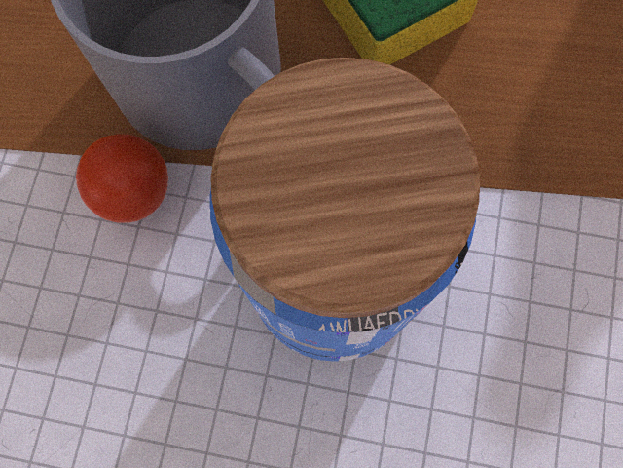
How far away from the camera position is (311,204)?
17.9 centimetres

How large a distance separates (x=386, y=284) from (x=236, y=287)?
16.2 cm

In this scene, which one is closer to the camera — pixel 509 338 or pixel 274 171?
pixel 274 171

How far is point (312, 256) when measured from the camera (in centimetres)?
17.5

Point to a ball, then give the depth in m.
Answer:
(122, 178), 0.294 m

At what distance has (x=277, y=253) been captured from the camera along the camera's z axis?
175 mm

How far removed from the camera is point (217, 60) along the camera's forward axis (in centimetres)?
26.7

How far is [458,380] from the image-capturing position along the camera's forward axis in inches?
12.25

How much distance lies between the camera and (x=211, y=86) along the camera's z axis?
282mm

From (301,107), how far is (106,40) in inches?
7.41

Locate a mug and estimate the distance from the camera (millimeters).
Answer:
(184, 82), 272 millimeters

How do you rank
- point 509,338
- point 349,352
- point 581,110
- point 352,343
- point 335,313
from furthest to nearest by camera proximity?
1. point 581,110
2. point 509,338
3. point 349,352
4. point 352,343
5. point 335,313

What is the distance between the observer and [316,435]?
305mm

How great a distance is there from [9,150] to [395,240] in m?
0.25

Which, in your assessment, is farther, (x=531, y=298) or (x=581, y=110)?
(x=581, y=110)

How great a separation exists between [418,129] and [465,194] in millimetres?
23

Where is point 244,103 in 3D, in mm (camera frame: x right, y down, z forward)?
(-19, -37, 187)

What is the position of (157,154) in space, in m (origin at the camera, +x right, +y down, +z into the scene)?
(-0.073, -0.038, 0.310)

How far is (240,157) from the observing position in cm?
18.2
